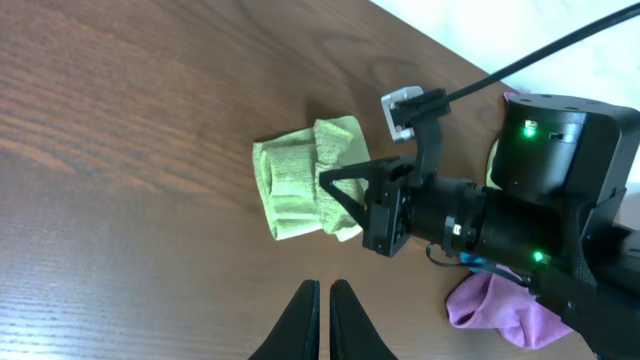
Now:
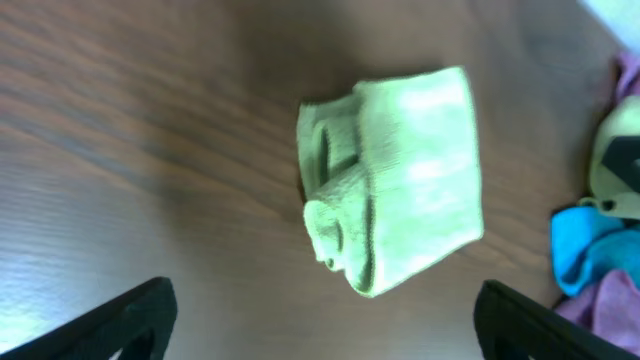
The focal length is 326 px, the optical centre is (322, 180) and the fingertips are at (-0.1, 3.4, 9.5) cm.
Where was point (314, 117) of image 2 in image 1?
[261, 148]
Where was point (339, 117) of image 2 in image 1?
[277, 148]
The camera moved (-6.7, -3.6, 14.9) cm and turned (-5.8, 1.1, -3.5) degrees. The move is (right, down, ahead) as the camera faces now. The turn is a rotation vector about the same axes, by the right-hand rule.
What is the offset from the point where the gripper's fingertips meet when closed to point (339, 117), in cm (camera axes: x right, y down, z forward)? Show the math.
Match in image 1: (277, 148)
Lens distortion: small
With the camera's turn undone = (277, 148) rotated by (5.8, -1.1, 3.5) degrees = (273, 111)
Parallax in x = 273 - 339 = -66 px
Pixels from centre = 273 - 322 = -49 px
Depth = (focal length * move right - pixels from centre * move ahead) / parallax = (326 * (-6.7) - (-49) * 14.9) / (-66) = (-2184.2 - (-730.1)) / (-66) = -1454.1 / (-66) = 22.0 cm
Right of the camera = (x - centre x) * depth / focal length = (339 - 322) * 22.0 / 326 = 1.1 cm
Down from the camera = (y - centre y) * depth / focal length = (117 - 180) * 22.0 / 326 = -4.3 cm
From the fingertips = (right, down, depth) - fingertips = (1.1, -4.3, 22.0) - (-0.1, 3.4, 9.5) = (1.2, -7.7, 12.5) cm
Between the fingers? no
